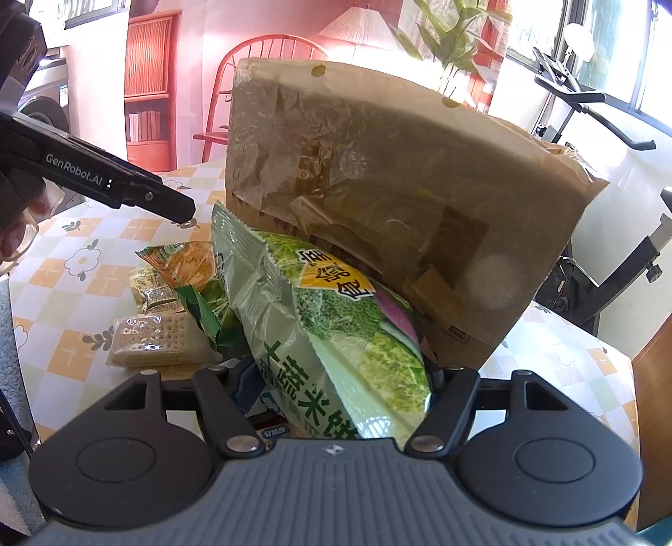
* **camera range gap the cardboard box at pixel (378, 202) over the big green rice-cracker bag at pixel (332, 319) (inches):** 3.6
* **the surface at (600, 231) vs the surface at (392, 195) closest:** surface at (392, 195)
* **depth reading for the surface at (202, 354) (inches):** 9.6
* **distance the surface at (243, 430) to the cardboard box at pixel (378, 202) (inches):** 6.5
